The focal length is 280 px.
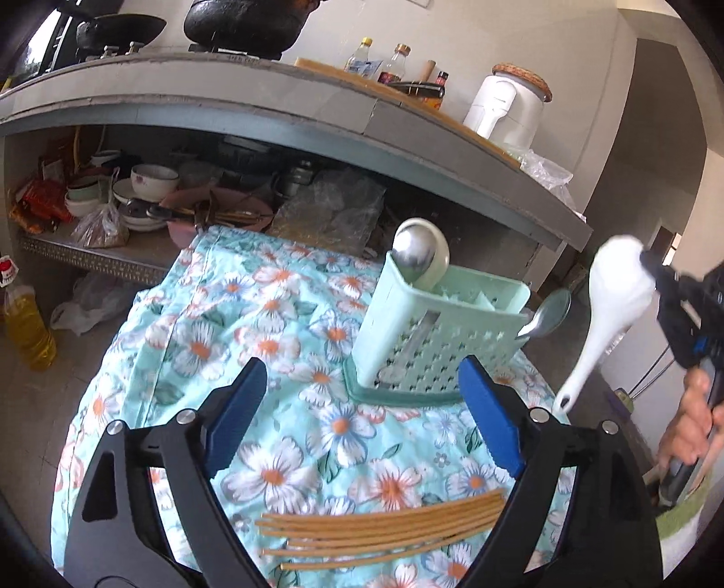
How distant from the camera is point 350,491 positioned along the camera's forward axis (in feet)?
0.58

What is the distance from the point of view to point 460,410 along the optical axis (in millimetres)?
283

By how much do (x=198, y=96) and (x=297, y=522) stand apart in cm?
46.5

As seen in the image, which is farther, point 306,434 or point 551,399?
point 551,399

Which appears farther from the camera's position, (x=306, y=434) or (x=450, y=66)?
(x=450, y=66)

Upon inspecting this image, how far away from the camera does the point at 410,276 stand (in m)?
0.23

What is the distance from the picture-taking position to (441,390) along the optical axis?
272 millimetres

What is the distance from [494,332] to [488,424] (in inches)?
6.72

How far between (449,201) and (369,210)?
0.895ft

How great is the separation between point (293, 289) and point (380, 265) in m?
0.23

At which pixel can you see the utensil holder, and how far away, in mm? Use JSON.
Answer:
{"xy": [430, 335], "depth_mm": 218}

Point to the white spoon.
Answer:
[607,312]

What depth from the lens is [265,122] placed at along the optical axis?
0.33 metres

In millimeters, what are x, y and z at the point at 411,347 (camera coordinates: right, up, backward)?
(39, -49, -224)

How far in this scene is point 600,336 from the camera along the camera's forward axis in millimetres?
165

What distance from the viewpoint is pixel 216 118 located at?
0.31 m

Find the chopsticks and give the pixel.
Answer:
(385,529)

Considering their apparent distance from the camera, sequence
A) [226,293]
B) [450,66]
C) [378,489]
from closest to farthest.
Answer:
[378,489], [226,293], [450,66]

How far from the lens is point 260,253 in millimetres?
416

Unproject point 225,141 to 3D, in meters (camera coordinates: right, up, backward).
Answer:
(-0.384, 0.408, -0.626)
